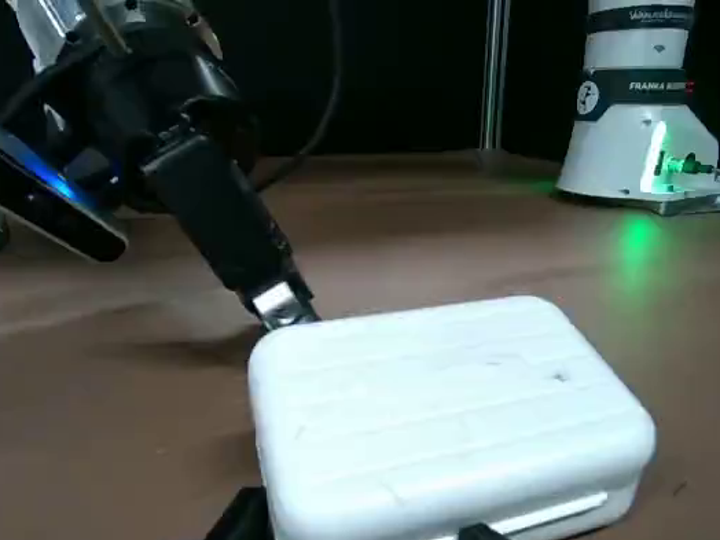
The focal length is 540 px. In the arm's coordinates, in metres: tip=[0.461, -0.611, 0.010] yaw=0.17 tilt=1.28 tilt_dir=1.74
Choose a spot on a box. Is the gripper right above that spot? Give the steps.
Box: at (440, 414)
Spot straight below the gripper: (372, 510)
Gap right in the picture ≈ 0.019 m
Gap up in the picture ≈ -0.002 m
Picture right, in the arm's axes = (cos(yaw), sin(yaw)) = (cos(0.17), sin(0.17)) = (0.986, 0.169)
Picture up, in the arm's axes = (-sin(yaw), cos(yaw)) = (-0.169, 0.986)
Move = gap right * picture right + gap up * picture up = 0.019 * (0.986, 0.169) + (-0.002) * (-0.169, 0.986) = (0.019, 0.001) m
New position = tip + move = (0.461, -0.611) + (0.019, 0.001) = (0.480, -0.610) m
Length of the move = sqrt(0.019^2 + 0.001^2) = 0.019 m
Lined up (within 0.02 m)? 0.019 < 0.02, so yes
